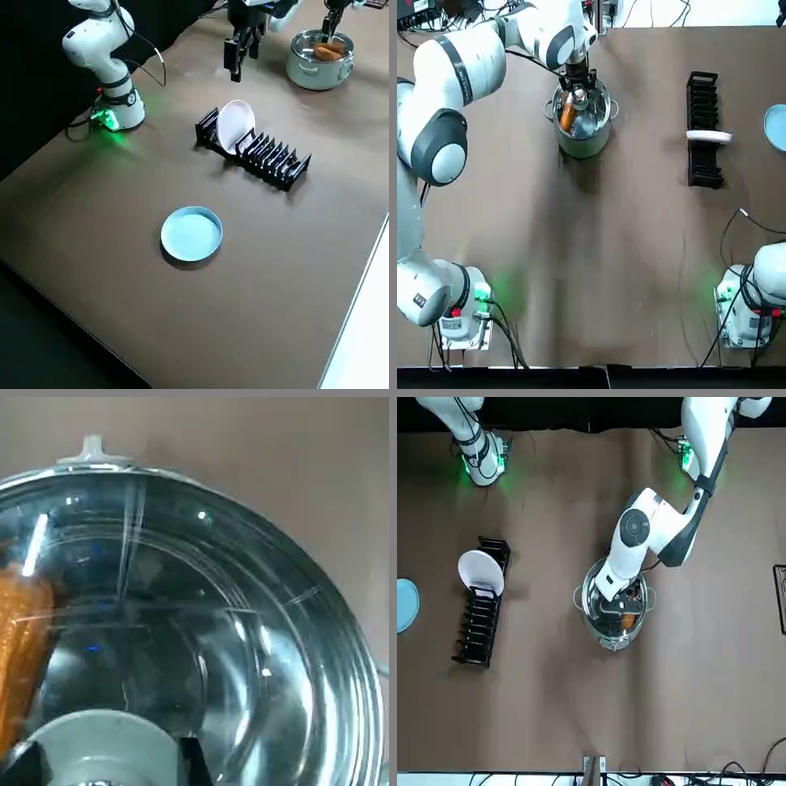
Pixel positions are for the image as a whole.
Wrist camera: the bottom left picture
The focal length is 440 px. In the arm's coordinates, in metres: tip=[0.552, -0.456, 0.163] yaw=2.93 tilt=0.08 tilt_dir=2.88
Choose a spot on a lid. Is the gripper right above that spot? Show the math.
Lid: pixel (140, 613)
Going straight down, the gripper lands at: (107, 759)
Error right in the image: about 0.021 m
Error up in the image: about 0.038 m
Image right, in the arm's axes = (cos(yaw), sin(yaw)) = (cos(2.93), sin(2.93)) = (-0.978, 0.210)
Image up, in the arm's axes = (-sin(yaw), cos(yaw)) = (-0.210, -0.978)
Move = error right * image right + error up * image up = 0.021 * (-0.978, 0.210) + 0.038 * (-0.210, -0.978) = (-0.029, -0.033) m
New position = tip + move = (0.552, -0.456) + (-0.029, -0.033) = (0.523, -0.489) m
Length of the move = sqrt((-0.029)^2 + (-0.033)^2) = 0.044 m
Lined up (within 0.02 m)? 0.044 >= 0.02, so no
